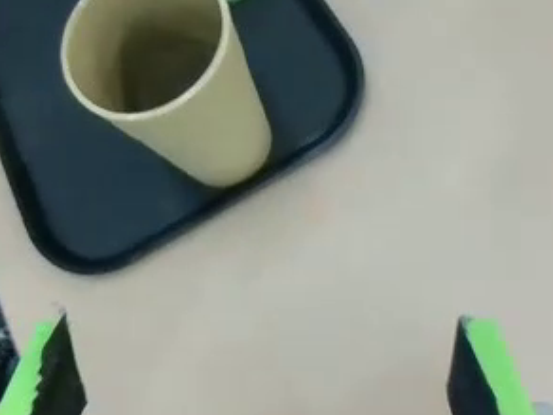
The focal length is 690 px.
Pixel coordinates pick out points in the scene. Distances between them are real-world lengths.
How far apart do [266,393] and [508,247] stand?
178 mm

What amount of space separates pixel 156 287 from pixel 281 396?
110mm

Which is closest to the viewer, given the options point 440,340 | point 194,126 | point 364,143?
point 194,126

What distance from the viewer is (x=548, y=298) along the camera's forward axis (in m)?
0.406

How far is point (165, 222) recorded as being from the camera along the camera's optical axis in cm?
45.9

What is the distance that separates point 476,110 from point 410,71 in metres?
0.053

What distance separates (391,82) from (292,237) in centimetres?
12.4

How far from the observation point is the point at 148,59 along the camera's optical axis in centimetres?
39.1

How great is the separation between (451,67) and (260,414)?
0.261 m

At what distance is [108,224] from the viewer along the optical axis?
0.466m

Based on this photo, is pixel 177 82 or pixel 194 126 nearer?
pixel 194 126

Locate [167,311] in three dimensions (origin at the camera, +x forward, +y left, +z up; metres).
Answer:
(0.448, 0.071, -0.069)

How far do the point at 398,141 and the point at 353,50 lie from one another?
6.7cm

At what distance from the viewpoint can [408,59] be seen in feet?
1.499

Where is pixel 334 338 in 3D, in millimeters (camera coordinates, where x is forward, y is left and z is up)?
(426, -36, -82)

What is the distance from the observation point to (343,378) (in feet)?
1.374

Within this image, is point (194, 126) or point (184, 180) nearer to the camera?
point (194, 126)

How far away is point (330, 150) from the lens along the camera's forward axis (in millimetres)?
453

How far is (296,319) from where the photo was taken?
0.432 meters

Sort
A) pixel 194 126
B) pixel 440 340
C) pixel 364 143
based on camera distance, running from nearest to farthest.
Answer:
pixel 194 126 → pixel 440 340 → pixel 364 143

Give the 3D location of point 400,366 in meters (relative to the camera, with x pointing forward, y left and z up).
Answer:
(0.414, -0.077, -0.099)

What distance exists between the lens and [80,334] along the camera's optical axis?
45.5cm
